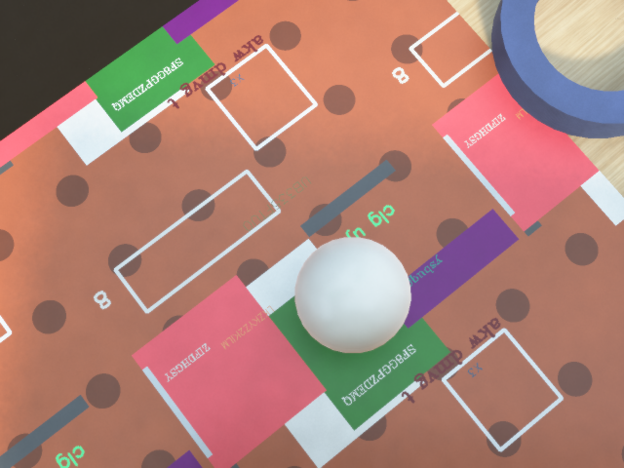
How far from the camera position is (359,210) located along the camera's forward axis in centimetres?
45.9

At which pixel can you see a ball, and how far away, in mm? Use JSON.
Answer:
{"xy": [352, 294], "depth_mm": 392}

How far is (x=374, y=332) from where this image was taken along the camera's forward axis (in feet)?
1.310

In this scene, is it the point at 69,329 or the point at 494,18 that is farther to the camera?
the point at 494,18

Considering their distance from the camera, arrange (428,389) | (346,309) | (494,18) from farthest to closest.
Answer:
(494,18)
(428,389)
(346,309)

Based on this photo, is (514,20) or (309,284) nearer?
(309,284)

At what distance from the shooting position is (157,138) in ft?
1.532

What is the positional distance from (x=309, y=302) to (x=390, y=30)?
0.565ft

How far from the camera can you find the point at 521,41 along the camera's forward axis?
0.454 metres

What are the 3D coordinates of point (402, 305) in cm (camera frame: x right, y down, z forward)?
(4.2, 3.4, 40.3)

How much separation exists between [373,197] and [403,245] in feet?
0.099

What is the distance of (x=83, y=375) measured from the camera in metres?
0.440

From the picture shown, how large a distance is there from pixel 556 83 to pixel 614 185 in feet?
0.214

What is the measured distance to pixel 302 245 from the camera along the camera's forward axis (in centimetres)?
45.5

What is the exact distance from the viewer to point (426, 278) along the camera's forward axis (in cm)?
45.1

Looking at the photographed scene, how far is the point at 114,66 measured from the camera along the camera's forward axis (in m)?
0.476

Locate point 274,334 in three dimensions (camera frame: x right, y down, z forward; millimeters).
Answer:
(-19, 52, 445)
